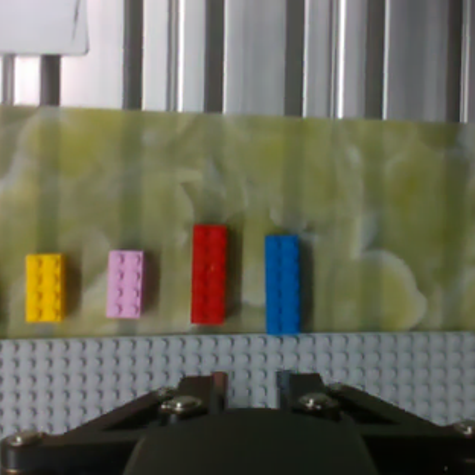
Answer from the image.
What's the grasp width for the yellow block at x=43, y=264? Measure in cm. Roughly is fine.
2 cm

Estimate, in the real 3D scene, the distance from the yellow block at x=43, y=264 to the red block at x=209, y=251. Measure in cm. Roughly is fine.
8 cm

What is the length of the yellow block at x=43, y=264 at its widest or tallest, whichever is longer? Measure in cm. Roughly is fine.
3 cm

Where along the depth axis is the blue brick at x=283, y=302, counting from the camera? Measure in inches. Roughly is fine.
13 in

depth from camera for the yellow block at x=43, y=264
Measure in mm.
326 mm

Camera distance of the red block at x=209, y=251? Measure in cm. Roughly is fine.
33 cm

